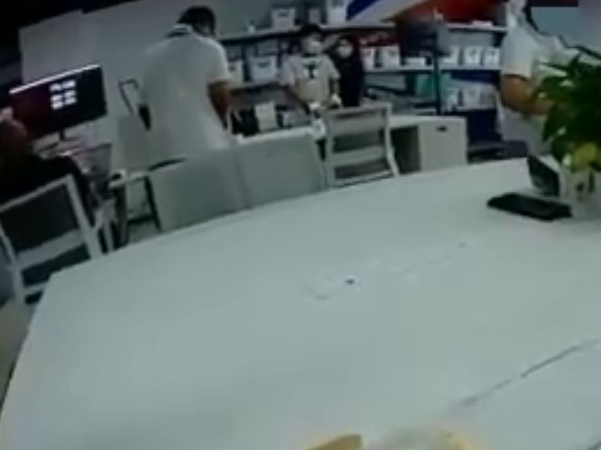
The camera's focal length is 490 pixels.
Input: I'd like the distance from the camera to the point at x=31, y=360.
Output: Around 63.5 centimetres.
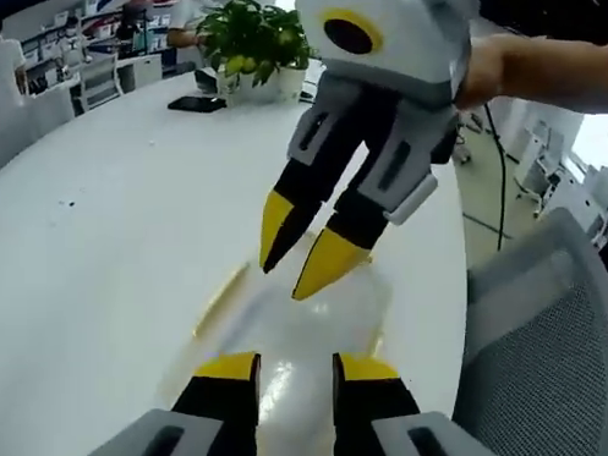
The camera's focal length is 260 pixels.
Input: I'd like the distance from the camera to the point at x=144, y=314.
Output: Around 20.9 centimetres.
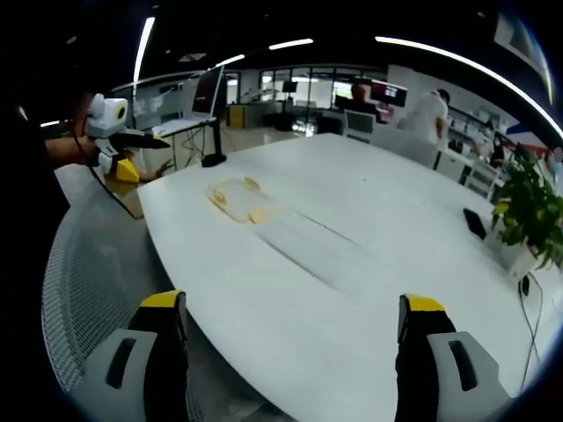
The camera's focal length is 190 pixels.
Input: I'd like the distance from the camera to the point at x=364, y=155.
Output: Around 82.0 centimetres.
